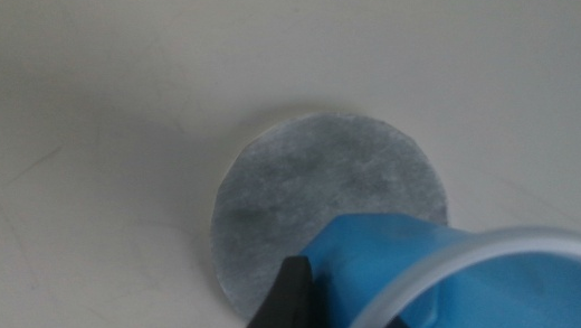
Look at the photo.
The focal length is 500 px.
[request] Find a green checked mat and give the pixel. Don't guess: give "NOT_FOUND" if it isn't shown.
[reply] NOT_FOUND
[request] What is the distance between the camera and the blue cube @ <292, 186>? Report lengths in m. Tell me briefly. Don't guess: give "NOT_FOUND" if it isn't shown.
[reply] NOT_FOUND
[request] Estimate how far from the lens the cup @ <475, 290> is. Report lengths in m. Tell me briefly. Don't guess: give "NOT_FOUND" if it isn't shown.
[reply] About 0.167 metres from the camera.
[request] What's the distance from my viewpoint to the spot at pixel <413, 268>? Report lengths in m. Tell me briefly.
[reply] I'd say 0.164 metres.
